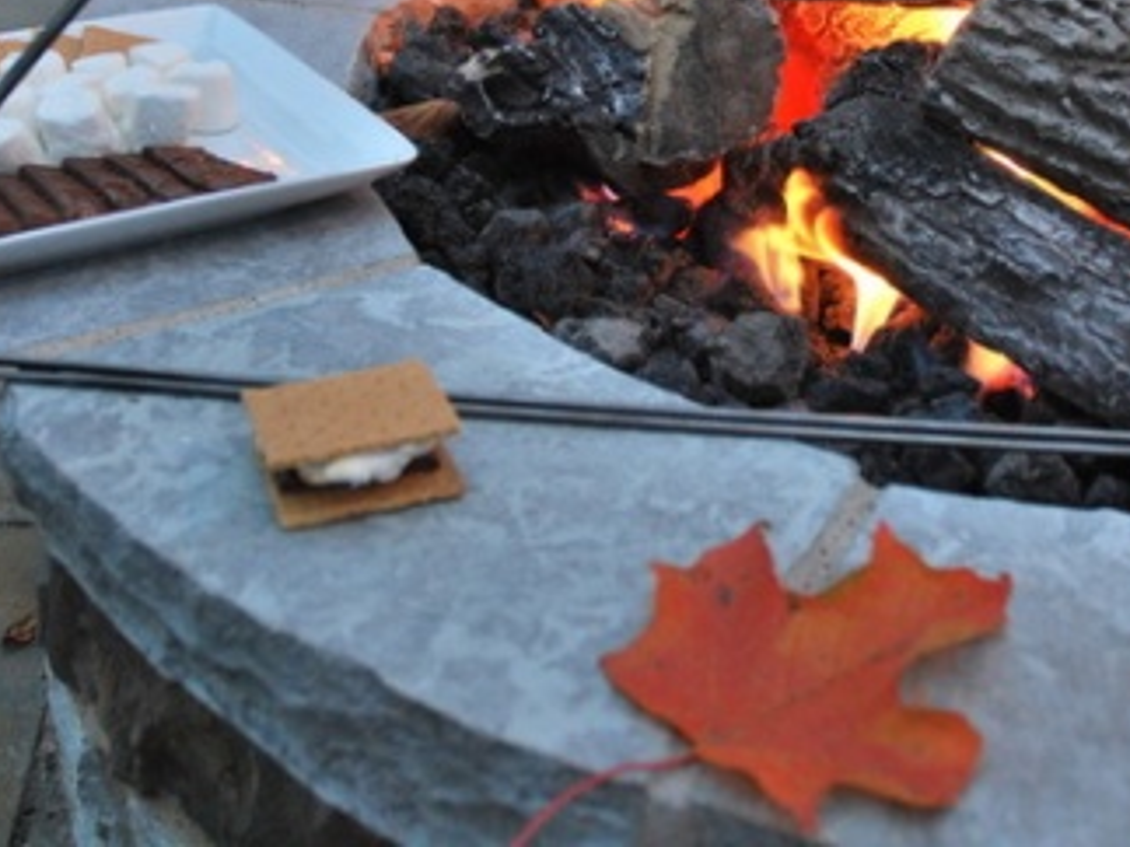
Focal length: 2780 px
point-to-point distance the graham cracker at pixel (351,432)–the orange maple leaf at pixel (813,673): 18.9 centimeters.
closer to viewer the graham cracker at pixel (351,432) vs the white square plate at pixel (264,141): The graham cracker.
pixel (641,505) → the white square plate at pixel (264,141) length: 34.2 centimeters.
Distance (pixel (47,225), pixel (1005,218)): 40.8 centimeters.
